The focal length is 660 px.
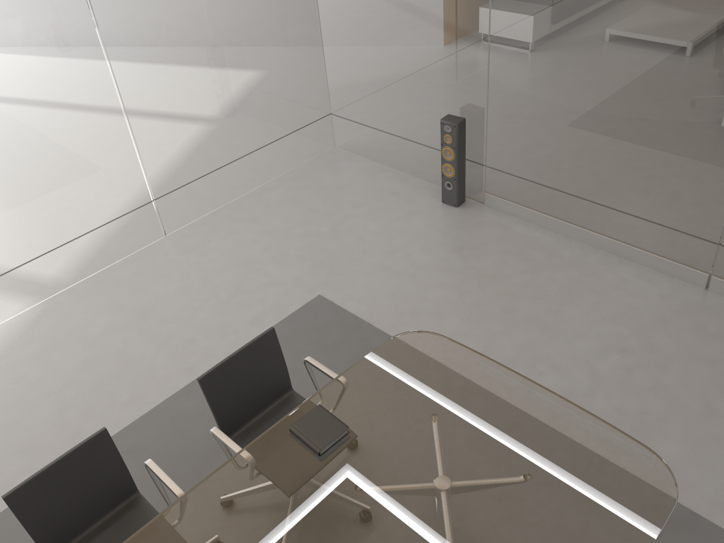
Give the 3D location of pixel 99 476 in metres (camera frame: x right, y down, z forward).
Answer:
(-1.05, 0.82, 2.67)

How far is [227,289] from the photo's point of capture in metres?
4.62

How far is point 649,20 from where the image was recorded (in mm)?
3627

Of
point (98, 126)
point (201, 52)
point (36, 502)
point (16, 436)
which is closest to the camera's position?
point (36, 502)

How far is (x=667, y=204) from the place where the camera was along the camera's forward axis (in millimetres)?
4079

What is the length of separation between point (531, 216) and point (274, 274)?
75.9 inches

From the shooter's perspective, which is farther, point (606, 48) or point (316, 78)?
point (316, 78)

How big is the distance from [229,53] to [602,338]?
3364 millimetres

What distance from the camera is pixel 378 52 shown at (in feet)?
17.1

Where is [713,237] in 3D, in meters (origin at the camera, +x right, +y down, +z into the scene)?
(2.11, -0.21, 3.97)

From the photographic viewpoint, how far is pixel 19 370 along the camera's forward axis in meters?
4.15

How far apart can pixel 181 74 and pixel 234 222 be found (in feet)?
3.87

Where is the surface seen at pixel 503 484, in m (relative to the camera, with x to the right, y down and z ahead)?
(0.50, 0.76, 2.36)

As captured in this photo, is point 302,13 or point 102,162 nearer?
point 102,162

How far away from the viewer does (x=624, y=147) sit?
4.11 meters

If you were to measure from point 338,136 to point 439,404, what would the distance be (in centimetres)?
390

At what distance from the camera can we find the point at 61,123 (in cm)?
434

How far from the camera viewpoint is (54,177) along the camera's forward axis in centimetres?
443

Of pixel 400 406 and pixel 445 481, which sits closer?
pixel 445 481

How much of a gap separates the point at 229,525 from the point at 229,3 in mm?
3863

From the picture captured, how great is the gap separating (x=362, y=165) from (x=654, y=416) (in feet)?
11.0

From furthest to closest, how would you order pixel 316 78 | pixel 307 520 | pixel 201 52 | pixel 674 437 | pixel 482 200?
pixel 316 78 → pixel 482 200 → pixel 201 52 → pixel 674 437 → pixel 307 520

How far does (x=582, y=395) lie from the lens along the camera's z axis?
3584mm
